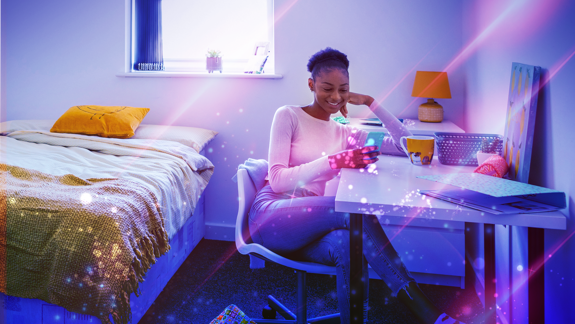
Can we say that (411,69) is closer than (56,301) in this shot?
No

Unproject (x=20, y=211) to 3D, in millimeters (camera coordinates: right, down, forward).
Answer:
(-935, 171, 1304)

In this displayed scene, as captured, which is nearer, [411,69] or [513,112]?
[513,112]

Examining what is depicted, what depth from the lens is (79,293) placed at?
3.95ft

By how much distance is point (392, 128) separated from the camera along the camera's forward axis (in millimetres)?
1705

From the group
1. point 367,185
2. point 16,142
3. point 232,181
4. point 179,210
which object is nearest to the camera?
point 367,185

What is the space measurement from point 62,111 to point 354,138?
8.09 feet

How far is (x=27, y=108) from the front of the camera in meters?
3.02

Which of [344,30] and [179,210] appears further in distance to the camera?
[344,30]

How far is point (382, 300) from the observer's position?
194cm

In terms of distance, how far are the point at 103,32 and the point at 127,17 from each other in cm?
22

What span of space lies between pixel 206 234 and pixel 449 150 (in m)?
1.95

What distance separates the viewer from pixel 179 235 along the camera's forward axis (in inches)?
84.7

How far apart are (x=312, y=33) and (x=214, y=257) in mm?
1644

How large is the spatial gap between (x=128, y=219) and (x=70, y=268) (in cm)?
24

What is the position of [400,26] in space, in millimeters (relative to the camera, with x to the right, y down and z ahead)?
(740, -888, 2453)

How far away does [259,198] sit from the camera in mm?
1472

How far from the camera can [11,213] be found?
1.30 m

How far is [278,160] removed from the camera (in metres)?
1.47

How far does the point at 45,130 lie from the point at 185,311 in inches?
62.7

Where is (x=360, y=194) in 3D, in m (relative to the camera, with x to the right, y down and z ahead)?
(0.19, 0.08, 0.99)

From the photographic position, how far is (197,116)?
2.77m

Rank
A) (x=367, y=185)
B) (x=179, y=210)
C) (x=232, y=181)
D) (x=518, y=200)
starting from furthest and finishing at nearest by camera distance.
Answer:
(x=232, y=181) → (x=179, y=210) → (x=367, y=185) → (x=518, y=200)
